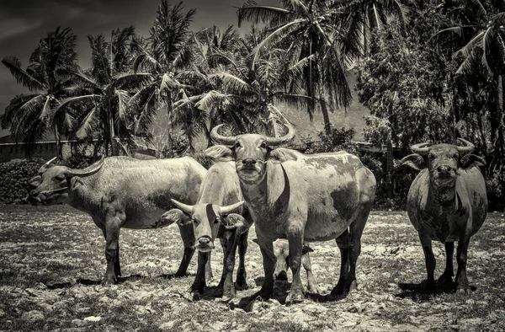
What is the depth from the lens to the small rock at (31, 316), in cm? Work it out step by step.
Opposite edges: (21, 318), (44, 315)
Physical size across the view ≈ 31.6 cm
Apparent size = √((44 − 21)² + (318 − 315)²) = 23 px
Focal length ≈ 500 px
Depth = focal length × physical size / apparent size = 500 × 31.6 / 23 = 687.0 cm
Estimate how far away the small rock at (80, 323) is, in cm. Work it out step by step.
Opposite edges: (71, 321), (87, 323)
Physical size across the view ≈ 21.8 cm
Apparent size = √((87 − 71)² + (323 − 321)²) = 16 px
Depth = focal length × physical size / apparent size = 500 × 21.8 / 16 = 681.2 cm
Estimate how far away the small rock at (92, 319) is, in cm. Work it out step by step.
Opposite edges: (83, 318), (101, 319)
Physical size across the view ≈ 24.7 cm
Apparent size = √((101 − 83)² + (319 − 318)²) = 18 px
Depth = focal length × physical size / apparent size = 500 × 24.7 / 18 = 686.1 cm
